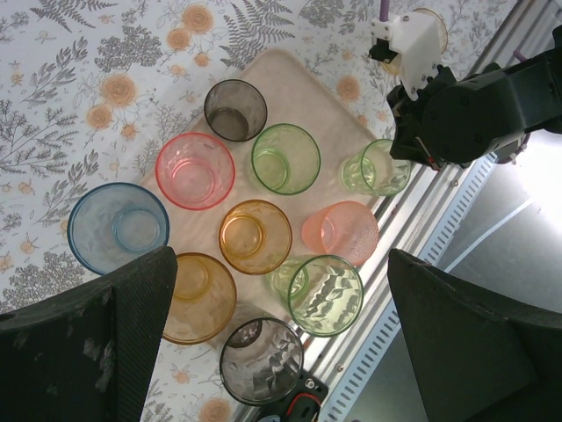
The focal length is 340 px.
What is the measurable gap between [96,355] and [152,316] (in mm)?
36

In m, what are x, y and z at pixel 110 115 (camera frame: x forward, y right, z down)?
(0.431, -0.211, -0.121)

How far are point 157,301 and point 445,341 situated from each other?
0.097 meters

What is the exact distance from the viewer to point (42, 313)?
7.6 cm

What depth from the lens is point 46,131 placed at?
0.411 metres

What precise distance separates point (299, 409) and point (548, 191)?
0.587m

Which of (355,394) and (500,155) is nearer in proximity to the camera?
(355,394)

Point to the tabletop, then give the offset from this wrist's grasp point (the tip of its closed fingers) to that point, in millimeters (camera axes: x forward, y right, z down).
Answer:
[53, 105], offset (265, -274, -147)

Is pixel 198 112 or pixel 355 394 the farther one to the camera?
pixel 355 394

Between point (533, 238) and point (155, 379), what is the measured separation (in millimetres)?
661

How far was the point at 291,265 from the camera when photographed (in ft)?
1.200

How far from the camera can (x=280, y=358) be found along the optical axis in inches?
14.41

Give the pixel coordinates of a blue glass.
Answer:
(118, 227)

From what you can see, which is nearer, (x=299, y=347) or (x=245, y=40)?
(x=299, y=347)

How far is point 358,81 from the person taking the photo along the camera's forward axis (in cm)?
53.2

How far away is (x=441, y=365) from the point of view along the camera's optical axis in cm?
9.9

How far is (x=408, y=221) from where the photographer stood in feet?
1.790

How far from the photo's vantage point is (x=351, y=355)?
50.7 centimetres

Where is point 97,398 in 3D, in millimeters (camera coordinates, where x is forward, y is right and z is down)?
(87, -46, 48)
